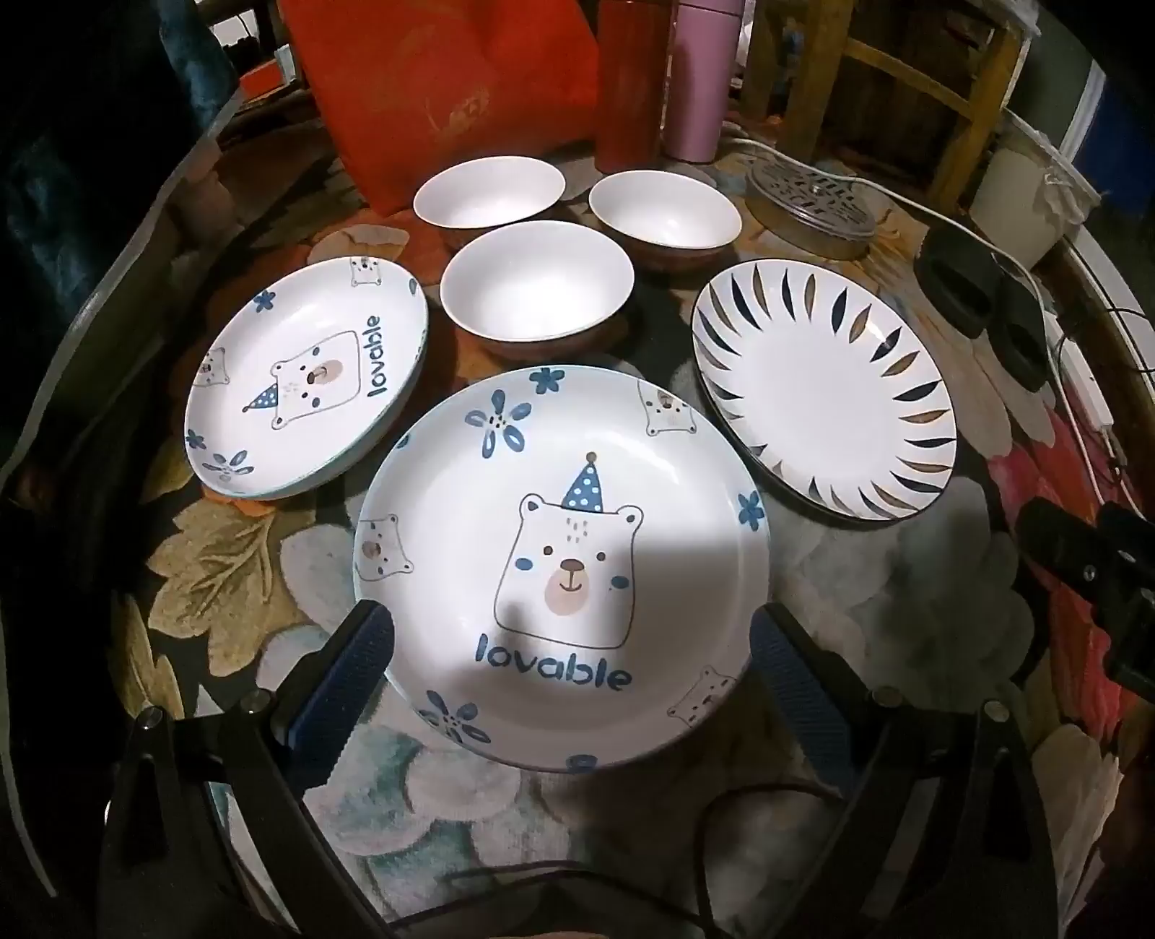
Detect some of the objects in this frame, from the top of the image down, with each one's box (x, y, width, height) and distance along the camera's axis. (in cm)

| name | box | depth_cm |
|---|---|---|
| white bowl | [413, 156, 152, 78] | 30.1 |
| white bowl | [588, 170, 154, 98] | 29.6 |
| white bowl | [440, 220, 195, 127] | 26.4 |

